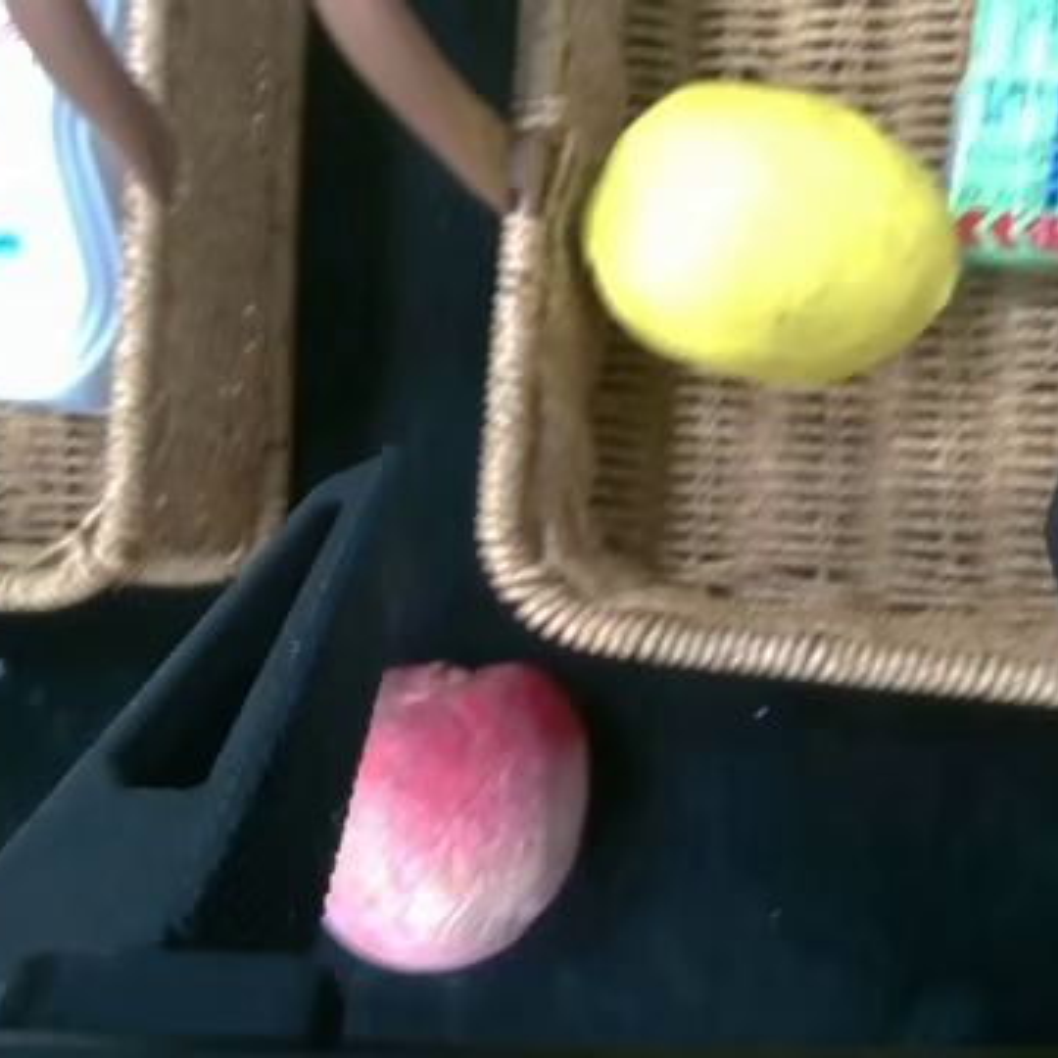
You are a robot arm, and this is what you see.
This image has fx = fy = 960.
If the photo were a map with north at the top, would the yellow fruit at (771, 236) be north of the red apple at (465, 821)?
yes
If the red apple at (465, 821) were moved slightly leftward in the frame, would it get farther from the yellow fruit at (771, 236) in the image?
yes
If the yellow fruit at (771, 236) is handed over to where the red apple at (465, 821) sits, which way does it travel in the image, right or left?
left
